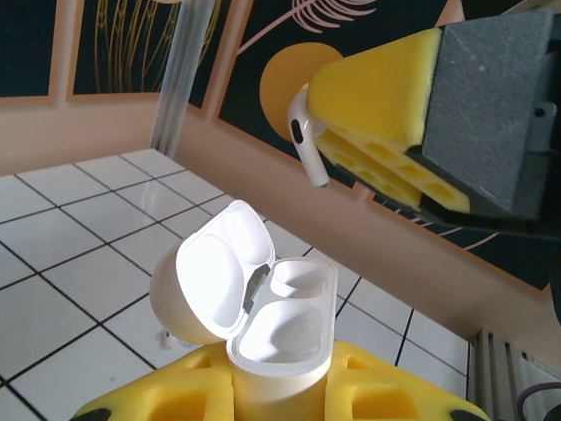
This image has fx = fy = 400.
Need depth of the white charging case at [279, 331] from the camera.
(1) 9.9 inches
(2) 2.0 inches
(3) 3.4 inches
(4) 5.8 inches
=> 3
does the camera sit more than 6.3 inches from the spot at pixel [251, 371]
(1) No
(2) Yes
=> 1
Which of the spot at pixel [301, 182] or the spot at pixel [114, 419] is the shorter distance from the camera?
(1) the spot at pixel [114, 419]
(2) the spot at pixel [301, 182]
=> 1
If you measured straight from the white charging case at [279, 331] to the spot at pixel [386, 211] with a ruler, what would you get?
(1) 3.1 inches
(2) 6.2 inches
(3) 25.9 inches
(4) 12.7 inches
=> 3
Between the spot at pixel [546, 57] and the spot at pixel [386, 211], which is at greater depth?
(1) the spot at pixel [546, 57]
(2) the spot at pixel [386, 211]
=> 2
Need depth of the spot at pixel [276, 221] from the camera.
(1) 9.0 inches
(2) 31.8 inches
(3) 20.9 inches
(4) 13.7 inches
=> 2
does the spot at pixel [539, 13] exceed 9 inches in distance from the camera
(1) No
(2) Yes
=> 1
